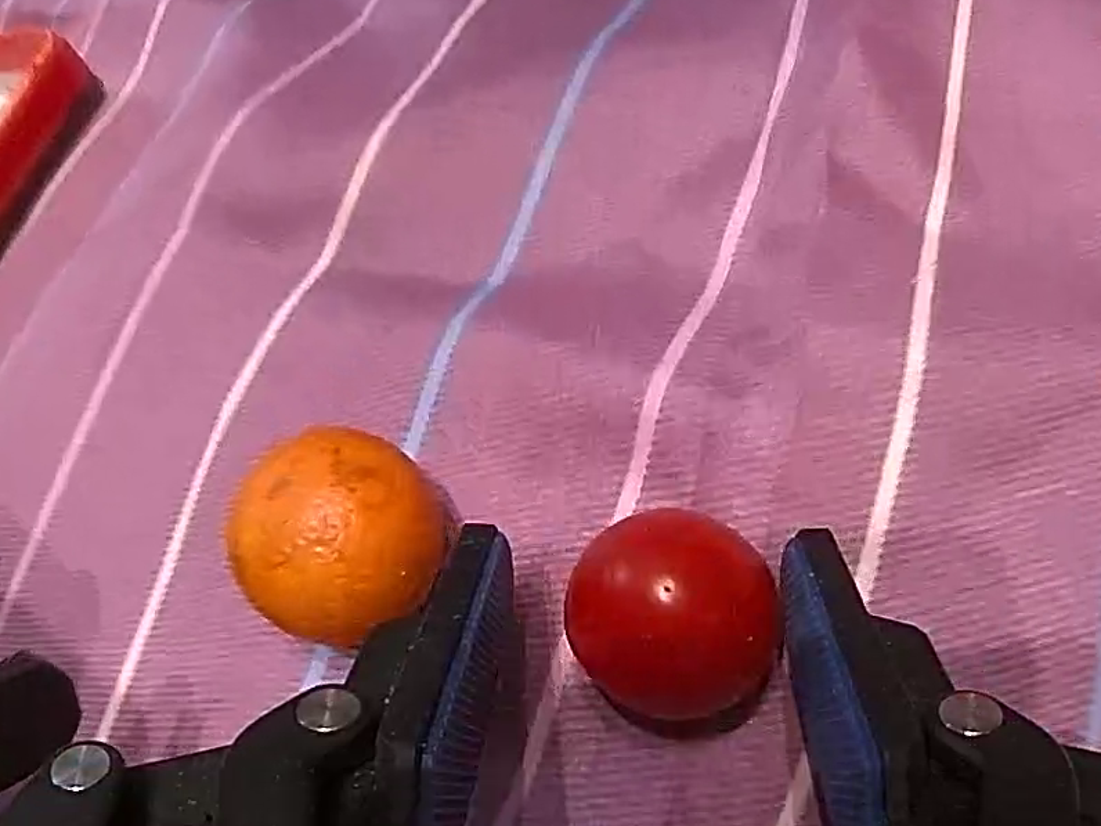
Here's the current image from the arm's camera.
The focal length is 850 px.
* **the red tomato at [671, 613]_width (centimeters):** 2.9
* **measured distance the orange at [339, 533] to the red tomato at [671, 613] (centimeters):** 5.1
